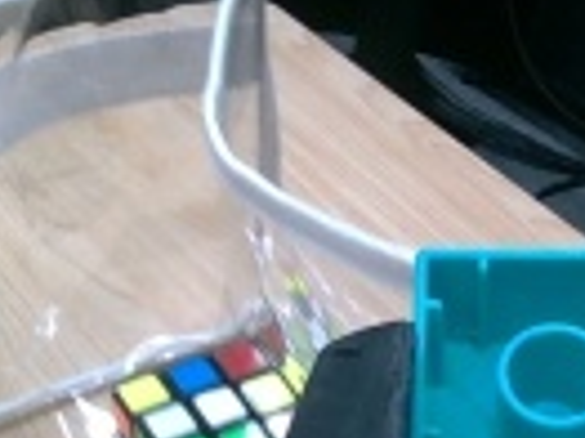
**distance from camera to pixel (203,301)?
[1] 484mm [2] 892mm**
1

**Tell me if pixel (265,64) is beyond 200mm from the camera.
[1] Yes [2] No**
1

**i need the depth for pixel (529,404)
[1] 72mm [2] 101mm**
2

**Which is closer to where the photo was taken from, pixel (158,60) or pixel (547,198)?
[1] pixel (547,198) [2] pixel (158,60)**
2

